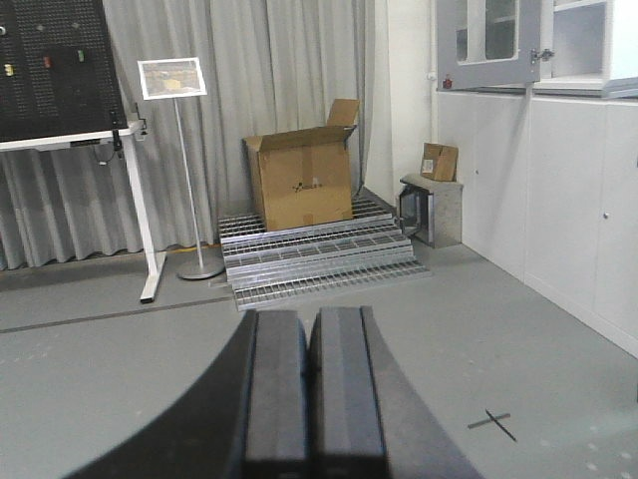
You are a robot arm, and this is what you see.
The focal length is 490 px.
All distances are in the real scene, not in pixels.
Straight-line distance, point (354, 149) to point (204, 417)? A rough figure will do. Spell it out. Three hundred eighteen centimetres.
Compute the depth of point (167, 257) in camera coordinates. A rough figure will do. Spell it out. Three hundred one centimetres.
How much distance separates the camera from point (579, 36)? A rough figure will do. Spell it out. Two hundred seven centimetres.
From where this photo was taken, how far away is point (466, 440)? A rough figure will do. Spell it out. One hundred thirty-nine centimetres.
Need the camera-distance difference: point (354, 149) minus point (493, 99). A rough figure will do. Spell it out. Eighty-six centimetres.
